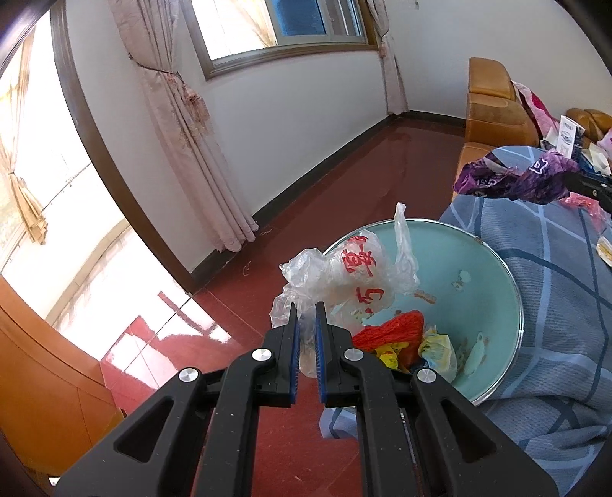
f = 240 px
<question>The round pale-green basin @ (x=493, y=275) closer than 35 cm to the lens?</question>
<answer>Yes</answer>
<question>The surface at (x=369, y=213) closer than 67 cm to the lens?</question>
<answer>No</answer>
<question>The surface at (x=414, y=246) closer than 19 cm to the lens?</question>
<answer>No</answer>
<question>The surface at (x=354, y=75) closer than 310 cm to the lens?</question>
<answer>Yes</answer>
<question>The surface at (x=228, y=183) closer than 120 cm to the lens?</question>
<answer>Yes</answer>
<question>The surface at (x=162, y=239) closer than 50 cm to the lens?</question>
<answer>No</answer>
